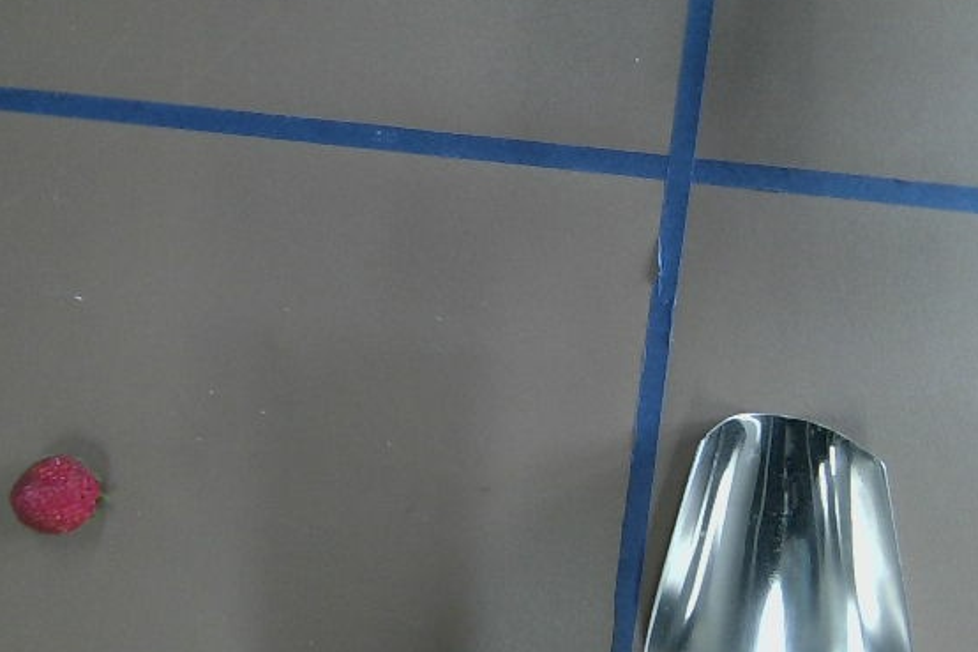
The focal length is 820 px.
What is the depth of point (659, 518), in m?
0.330
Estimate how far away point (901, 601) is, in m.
0.311
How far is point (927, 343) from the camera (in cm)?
32.4
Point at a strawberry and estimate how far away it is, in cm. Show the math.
Position in the image: (55, 492)
Opposite edges: (25, 472), (88, 520)
Size in the image = √((88 - 25)² + (520 - 472)²) = 79 px
Physical size ≈ 3.0 cm
Depth = focal length · physical size / size in the image = 820 · 3.0 / 79 = 31.1 cm
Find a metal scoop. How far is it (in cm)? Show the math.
Position in the image: (781, 614)
Opposite edges: (652, 610), (906, 610)
Size in the image = 906 - 652 = 254 px
Physical size ≈ 9.6 cm
Depth = focal length · physical size / size in the image = 820 · 9.6 / 254 = 31.0 cm
